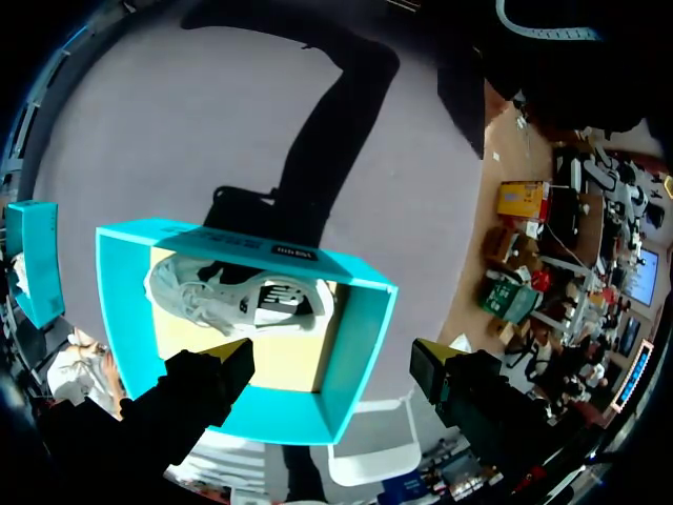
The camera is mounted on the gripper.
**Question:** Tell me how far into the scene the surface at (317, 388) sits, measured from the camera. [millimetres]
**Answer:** Depth: 397 mm.

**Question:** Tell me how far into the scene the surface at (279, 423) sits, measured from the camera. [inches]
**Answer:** The camera is 11.6 in from the surface at (279, 423).

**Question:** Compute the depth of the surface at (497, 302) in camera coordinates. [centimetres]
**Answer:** Roughly 118.3 cm.

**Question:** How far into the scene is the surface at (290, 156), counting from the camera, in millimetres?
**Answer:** Estimated at 309 mm.

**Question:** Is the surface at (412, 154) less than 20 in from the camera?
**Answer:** Yes

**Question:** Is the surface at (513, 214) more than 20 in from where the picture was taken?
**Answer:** Yes

